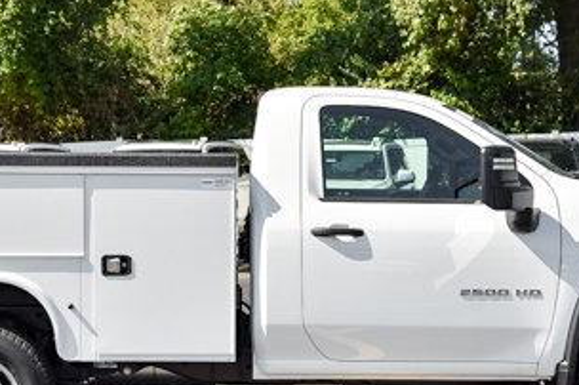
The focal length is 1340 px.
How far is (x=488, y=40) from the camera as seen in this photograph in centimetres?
2695

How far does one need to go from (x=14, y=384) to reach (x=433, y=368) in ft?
7.52

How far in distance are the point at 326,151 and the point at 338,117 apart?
0.67 ft

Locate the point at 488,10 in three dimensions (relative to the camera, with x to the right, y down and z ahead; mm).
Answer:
(3909, -3569, 26484)

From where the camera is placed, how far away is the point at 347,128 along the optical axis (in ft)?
24.3

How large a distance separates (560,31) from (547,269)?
22794 millimetres

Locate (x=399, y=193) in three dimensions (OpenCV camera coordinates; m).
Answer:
(0.60, 0.01, 7.33)

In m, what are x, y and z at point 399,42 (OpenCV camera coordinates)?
(2.29, -3.13, 28.21)

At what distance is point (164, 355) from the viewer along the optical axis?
7200mm

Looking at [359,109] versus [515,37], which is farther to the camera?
[515,37]

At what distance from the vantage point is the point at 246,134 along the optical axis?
29938mm

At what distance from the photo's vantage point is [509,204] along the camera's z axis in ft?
23.1

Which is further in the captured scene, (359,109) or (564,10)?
(564,10)

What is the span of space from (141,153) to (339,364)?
1578 millimetres

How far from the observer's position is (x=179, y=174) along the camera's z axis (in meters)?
7.10

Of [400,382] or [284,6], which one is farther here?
[284,6]

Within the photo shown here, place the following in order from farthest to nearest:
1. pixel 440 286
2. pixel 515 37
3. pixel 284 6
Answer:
1. pixel 284 6
2. pixel 515 37
3. pixel 440 286

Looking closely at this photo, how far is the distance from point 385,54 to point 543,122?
375 centimetres

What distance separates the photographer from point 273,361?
7.29 meters

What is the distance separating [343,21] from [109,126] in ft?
18.8

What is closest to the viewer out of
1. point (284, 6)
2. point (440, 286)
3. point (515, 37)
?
point (440, 286)

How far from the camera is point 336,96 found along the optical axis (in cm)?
743

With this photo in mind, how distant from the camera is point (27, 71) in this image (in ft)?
88.0
